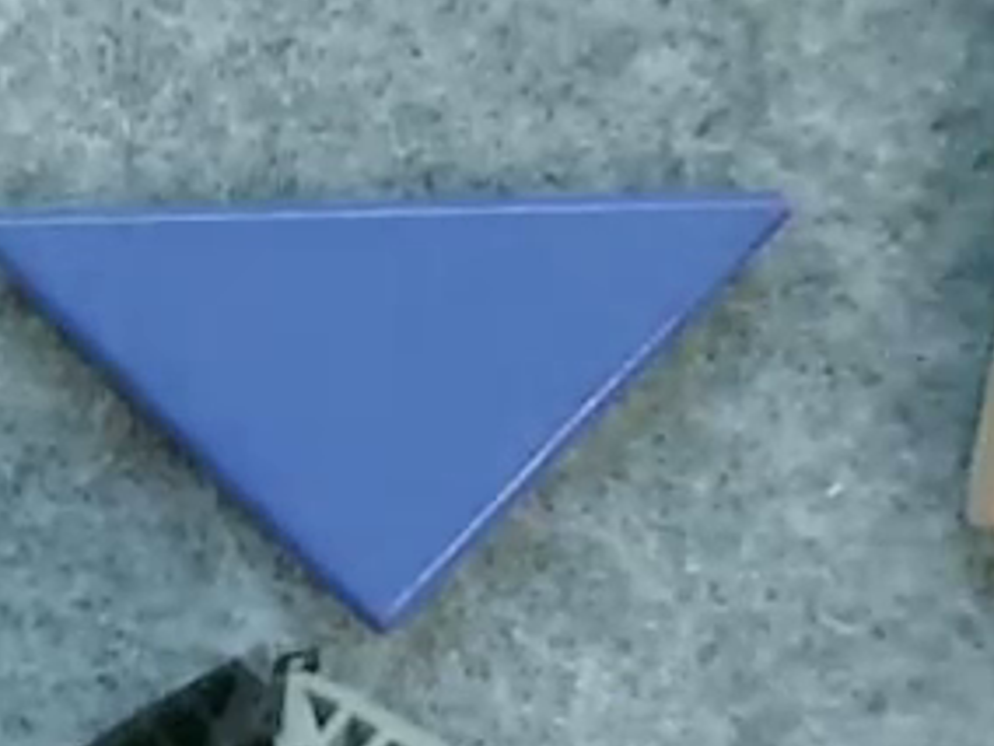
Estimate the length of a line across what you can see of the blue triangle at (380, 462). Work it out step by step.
Actual size ≈ 3.1 cm
Edges: (376, 204), (384, 627)
Apparent size = √((384 − 376)² + (627 − 204)²) = 423 px
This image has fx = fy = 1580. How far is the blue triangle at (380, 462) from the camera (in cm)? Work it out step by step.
Depth = focal length × actual size / apparent size = 1580 × 3.1 / 423 = 11.6 cm
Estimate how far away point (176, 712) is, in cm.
11.9
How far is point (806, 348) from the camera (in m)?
0.125
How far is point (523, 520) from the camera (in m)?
0.126
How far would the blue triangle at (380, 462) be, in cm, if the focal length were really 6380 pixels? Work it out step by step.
Depth = focal length × actual size / apparent size = 6380 × 3.1 / 423 = 46.8 cm
